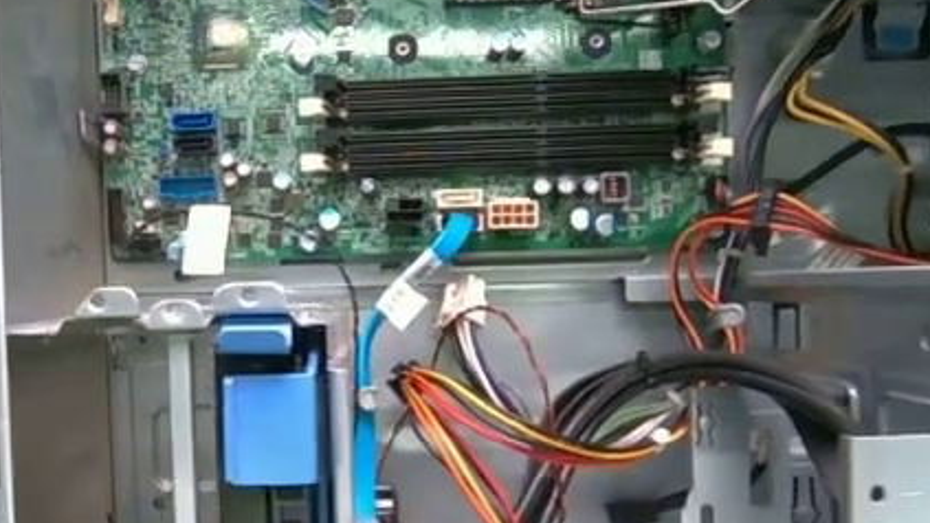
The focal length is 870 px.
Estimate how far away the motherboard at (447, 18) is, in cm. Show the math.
True size ≈ 24.3 cm
Endpoints: (100, 18), (724, 18)
Size in the image = 724 - 100 = 624 px
Depth = focal length × true size / size in the image = 870 × 24.3 / 624 = 33.9 cm
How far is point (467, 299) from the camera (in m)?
0.340
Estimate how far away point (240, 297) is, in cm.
20.4
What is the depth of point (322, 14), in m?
0.341
